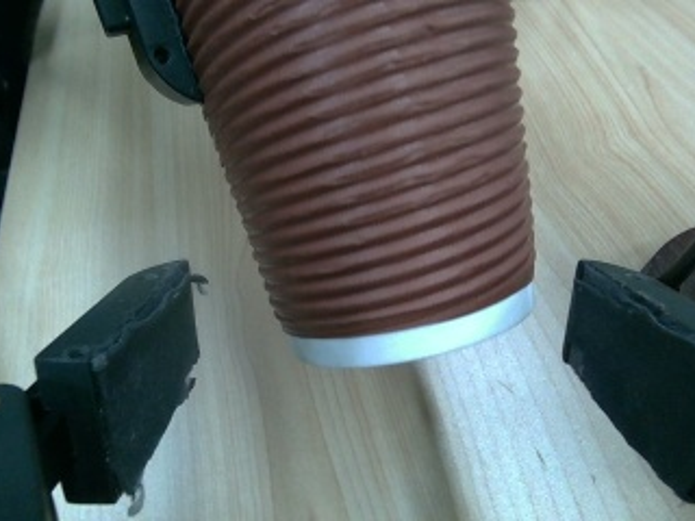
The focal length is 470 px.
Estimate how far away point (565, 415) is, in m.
0.167
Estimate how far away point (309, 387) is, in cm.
18.1
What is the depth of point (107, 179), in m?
0.250
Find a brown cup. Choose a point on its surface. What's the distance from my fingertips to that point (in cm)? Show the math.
Where the fingertips would meet: pixel (379, 287), depth ≈ 11.2 cm
Brown cup: pixel (363, 111), depth ≈ 8.2 cm
Forward = object depth − fingertip depth = 8.2 − 11.2 = -3.0 cm
Right of the fingertips ≈ -0.5 cm
Down from the fingertips ≈ -3.2 cm
Distance = √(forward² + right² + down²) = √((-3.0)² + (-0.5)² + (-3.2)²) = 4.4 cm
